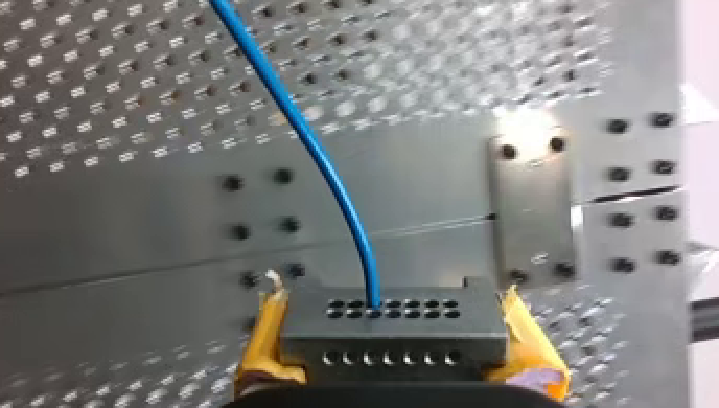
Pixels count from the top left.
Taking depth into account, the spot at pixel (47, 1) and the spot at pixel (690, 377) are 468 millimetres apart.
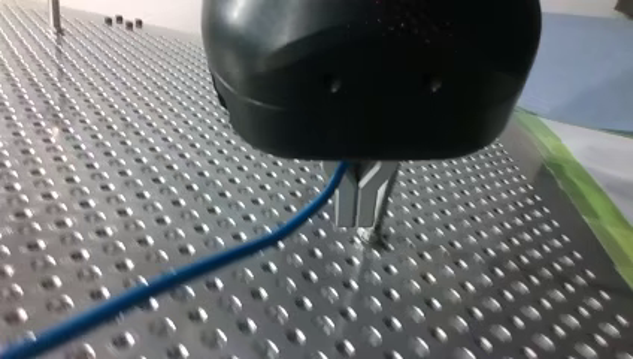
Taking depth into account, the spot at pixel (542, 329) and the perforated table at (148, 150) are 254 millimetres apart.
